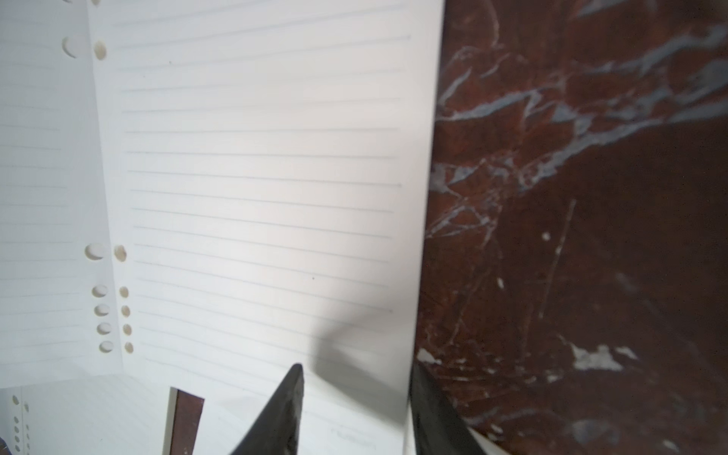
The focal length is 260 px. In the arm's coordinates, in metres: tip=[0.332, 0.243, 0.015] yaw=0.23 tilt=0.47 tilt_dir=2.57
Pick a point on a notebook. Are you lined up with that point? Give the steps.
Notebook: pixel (216, 135)
Spot straight below the gripper: (362, 365)
Offset right in the image ≈ -0.058 m
Offset up in the image ≈ 0.082 m
Image right, in the arm's axes = (cos(yaw), sin(yaw)) = (cos(0.23), sin(0.23)) = (0.974, 0.228)
Image up, in the arm's axes = (-sin(yaw), cos(yaw)) = (-0.228, 0.974)
Move = offset right × image right + offset up × image up = -0.058 × (0.974, 0.228) + 0.082 × (-0.228, 0.974) = (-0.075, 0.067) m
Target = tip + move = (0.332, 0.243) + (-0.075, 0.067) = (0.257, 0.310) m
Distance to move = √((-0.075)² + 0.067²) = 0.101 m
Lined up (within 0.02 m)? 0.101 ≥ 0.02, so no
